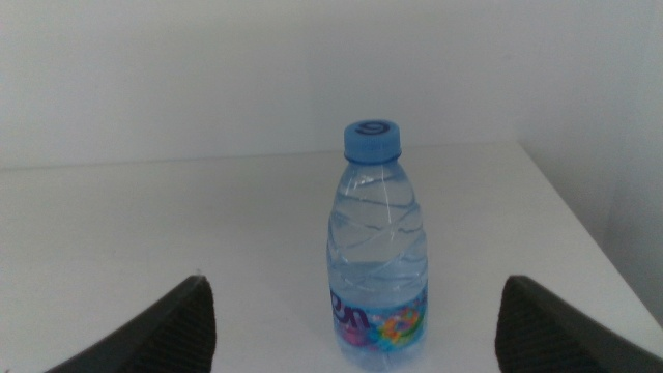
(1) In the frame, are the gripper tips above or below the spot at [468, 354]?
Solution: above
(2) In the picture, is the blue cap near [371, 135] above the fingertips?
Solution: yes
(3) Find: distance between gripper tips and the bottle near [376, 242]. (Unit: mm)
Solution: about 151 millimeters
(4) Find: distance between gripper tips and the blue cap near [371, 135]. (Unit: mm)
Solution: about 143 millimeters
